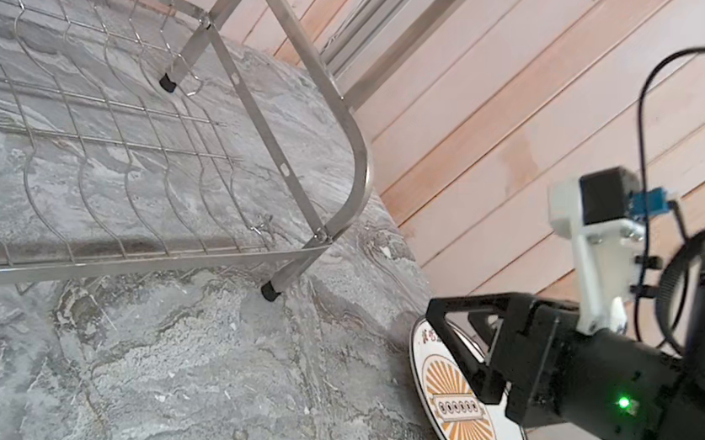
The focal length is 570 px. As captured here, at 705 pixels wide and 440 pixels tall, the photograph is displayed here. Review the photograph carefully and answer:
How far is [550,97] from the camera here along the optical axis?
736 mm

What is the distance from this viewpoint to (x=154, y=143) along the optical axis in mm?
487

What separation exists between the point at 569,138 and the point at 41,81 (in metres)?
0.588

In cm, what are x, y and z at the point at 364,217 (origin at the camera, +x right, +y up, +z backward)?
(1.3, 0.1, -70.6)

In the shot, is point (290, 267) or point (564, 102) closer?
point (290, 267)

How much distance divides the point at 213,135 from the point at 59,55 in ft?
0.492

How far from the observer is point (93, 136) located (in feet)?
1.429

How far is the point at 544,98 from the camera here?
73.9 centimetres

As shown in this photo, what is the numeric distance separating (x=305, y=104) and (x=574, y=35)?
35.1 centimetres

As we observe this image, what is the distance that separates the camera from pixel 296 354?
18.37 inches

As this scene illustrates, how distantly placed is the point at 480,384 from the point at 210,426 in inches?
6.87

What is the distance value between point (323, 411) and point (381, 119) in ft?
1.620

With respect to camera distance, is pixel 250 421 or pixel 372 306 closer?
pixel 250 421

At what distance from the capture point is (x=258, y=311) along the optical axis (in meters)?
0.461

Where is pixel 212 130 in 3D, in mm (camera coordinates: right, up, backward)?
(-141, 82, -563)

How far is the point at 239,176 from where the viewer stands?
0.553m

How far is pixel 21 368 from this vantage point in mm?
296

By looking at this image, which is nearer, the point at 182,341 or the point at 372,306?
the point at 182,341

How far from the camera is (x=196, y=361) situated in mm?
386

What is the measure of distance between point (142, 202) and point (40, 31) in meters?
0.164

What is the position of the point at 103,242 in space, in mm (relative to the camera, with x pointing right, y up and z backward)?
(-172, -15, -384)

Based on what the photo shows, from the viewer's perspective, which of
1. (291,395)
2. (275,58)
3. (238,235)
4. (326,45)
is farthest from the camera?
(326,45)

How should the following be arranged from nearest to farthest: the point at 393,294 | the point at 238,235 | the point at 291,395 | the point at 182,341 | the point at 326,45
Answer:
1. the point at 182,341
2. the point at 291,395
3. the point at 238,235
4. the point at 393,294
5. the point at 326,45
